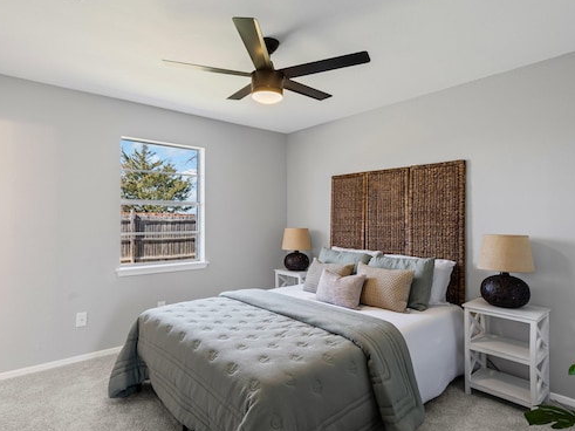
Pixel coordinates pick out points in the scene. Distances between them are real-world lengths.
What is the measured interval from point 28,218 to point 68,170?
536 mm

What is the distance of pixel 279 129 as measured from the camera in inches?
192

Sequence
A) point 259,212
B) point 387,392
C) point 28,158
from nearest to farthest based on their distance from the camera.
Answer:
point 387,392 → point 28,158 → point 259,212

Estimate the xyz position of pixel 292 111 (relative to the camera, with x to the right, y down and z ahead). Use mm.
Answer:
(53, -1155, 4078)

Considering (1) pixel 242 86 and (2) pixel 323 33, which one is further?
(1) pixel 242 86

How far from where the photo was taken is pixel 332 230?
4442mm

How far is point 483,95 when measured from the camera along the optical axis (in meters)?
3.15

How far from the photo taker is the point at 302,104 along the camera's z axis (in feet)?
12.6

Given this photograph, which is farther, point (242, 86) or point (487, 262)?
point (242, 86)

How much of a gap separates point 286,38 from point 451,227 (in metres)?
2.16

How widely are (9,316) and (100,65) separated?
2.23m

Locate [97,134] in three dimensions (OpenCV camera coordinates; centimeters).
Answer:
(-185, -80, 360)

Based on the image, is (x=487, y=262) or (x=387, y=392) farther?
(x=487, y=262)

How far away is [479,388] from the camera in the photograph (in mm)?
2804

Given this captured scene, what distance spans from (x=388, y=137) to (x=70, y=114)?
312 cm

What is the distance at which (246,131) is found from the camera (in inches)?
187

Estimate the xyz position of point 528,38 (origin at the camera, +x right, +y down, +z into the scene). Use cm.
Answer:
(162, -119, 244)

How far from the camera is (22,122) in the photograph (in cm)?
320

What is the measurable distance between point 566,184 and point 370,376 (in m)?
2.05

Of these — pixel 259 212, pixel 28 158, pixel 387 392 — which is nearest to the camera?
pixel 387 392

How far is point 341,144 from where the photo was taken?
435 centimetres

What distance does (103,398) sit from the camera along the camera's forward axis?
2.78 meters

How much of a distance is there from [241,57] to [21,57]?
1679 mm
